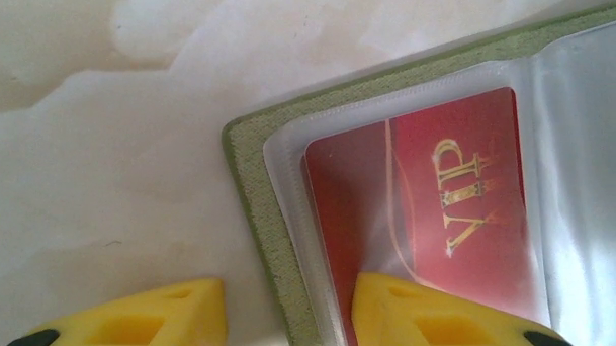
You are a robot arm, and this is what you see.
Operator: To aim at the red card at 417,191, must I shift up or down in what my camera sees?
1. up
2. down
Robot: 1.
Operator: How far in the gripper's pointing direction does the card holder at 560,91 lie beyond the fingertips?
1. 0.3 inches
2. 0.6 inches
3. 1.4 inches
Robot: 3.
Operator: Homework: in the wrist camera image, how far above or below the gripper axis is the card holder at 560,91?
1. down 1.5 inches
2. up 1.5 inches
Robot: 2.
Operator: Can you confirm the red card at 417,191 lies to the right of the end effector?
1. No
2. Yes
Robot: 2.
Operator: On which side, left or right, of the fingers is the card holder at 560,91?
1. left
2. right
Robot: 2.
Operator: depth from camera for the red card at 417,191
1. 5.8 inches
2. 3.9 inches
Robot: 2.
